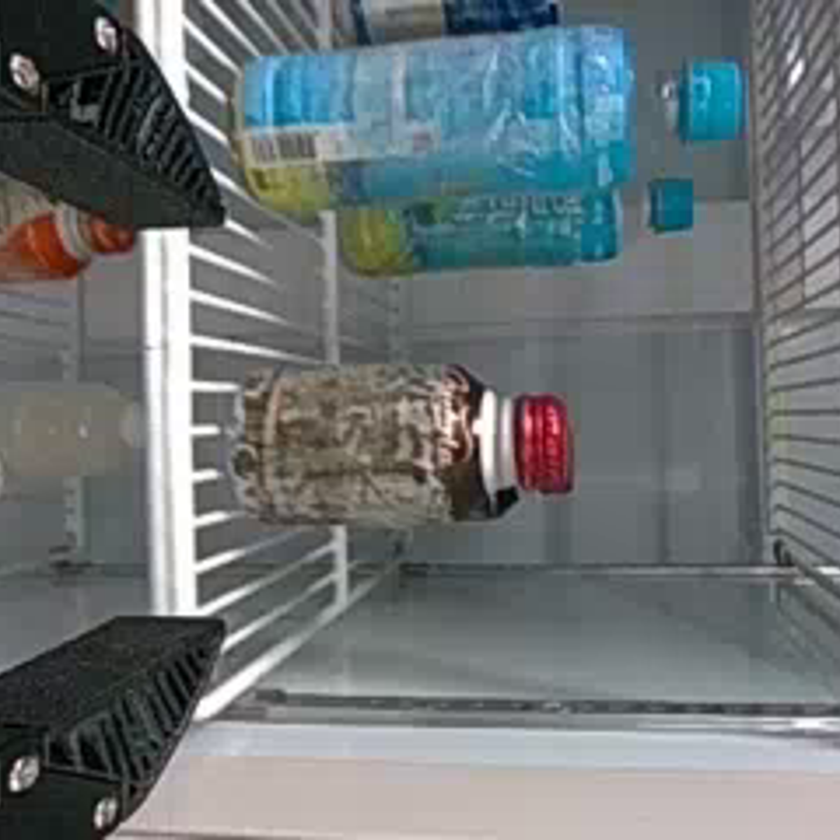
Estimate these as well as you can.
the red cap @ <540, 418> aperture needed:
2.2 cm
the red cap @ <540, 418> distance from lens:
29.9 cm
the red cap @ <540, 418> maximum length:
3.7 cm
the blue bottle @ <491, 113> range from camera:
29.7 cm
